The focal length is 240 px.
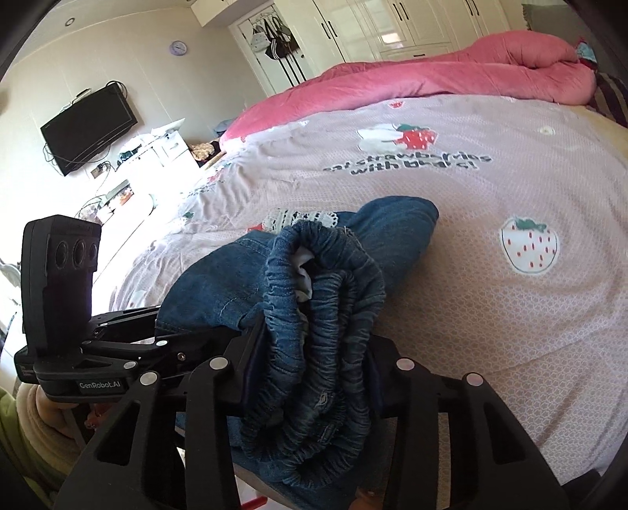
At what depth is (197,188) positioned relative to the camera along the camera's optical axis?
0.679 m

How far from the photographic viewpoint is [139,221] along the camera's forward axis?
49.53 inches

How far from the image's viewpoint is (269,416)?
8.1 cm

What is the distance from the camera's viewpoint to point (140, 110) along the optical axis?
4.622 ft

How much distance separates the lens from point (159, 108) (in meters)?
1.577

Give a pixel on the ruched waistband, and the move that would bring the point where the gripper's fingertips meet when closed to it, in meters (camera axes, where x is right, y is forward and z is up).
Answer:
[334, 314], offset (0.007, -0.041, 0.016)

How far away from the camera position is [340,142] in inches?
16.85

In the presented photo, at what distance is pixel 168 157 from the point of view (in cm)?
144.5

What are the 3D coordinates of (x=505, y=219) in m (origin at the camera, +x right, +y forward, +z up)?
(0.167, 0.156, 0.033)

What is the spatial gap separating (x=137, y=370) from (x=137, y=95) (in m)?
2.443

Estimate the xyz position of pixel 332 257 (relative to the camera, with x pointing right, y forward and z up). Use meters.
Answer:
(0.008, 0.094, 0.001)

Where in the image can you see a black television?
(90, 130)

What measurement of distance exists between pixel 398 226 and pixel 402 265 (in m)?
0.030

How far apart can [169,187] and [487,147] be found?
1802 millimetres

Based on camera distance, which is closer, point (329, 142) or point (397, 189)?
point (397, 189)

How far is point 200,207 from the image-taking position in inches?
20.05

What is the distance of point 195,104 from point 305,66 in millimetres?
1598

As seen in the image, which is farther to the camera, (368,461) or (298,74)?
(298,74)

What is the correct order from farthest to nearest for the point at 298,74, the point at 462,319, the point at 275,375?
the point at 298,74
the point at 462,319
the point at 275,375

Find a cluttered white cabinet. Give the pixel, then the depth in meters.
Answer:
(156, 153), 1.369 meters
